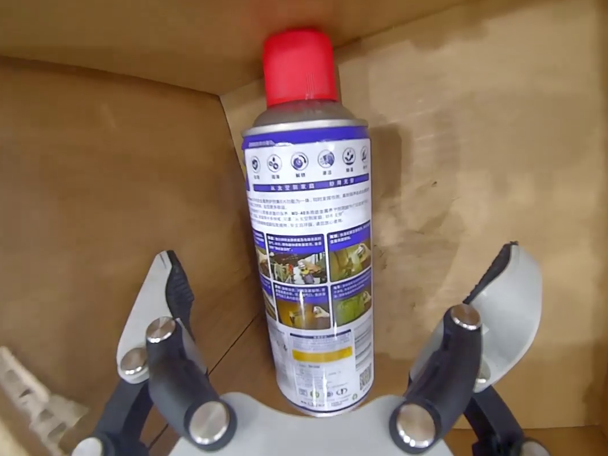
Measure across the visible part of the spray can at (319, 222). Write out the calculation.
Physical span ≈ 5.8 cm
Opposite edges: (251, 227), (372, 219)
Span in pixels = √((372 - 251)² + (227 - 219)²) = 121 px
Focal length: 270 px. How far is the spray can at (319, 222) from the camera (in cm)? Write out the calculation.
Depth = focal length · physical span / span in pixels = 270 · 5.8 / 121 = 12.9 cm
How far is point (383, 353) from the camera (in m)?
0.208
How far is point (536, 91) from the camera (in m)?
0.129
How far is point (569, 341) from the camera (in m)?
0.167
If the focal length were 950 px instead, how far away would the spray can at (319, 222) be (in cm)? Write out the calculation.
Depth = focal length · physical span / span in pixels = 950 · 5.8 / 121 = 45.5 cm
